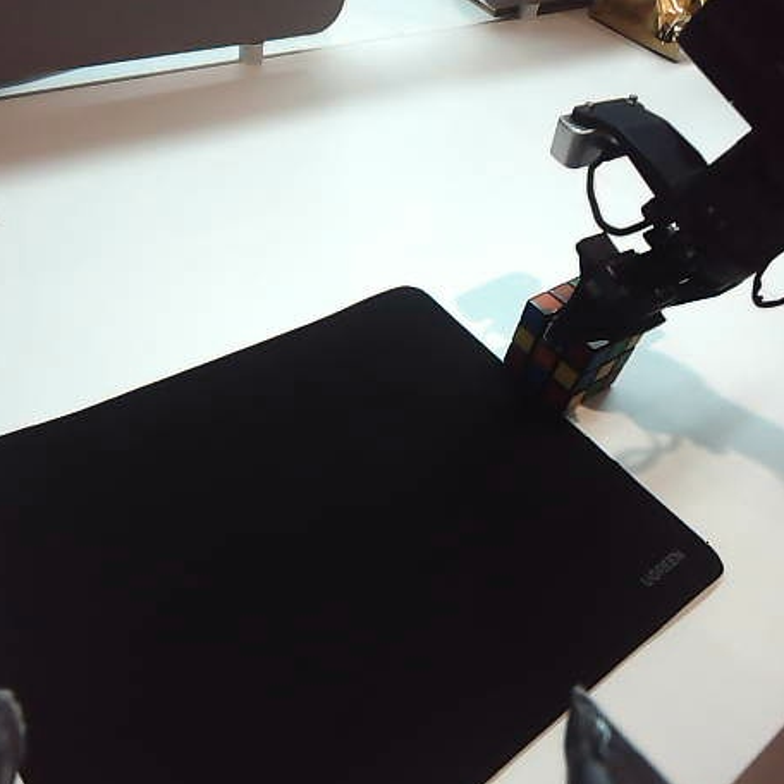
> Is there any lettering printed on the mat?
Yes, near a corner
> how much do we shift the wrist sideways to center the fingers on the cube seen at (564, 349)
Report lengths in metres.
Right: 0.13 metres
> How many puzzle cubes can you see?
One
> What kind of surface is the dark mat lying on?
A white tabletop
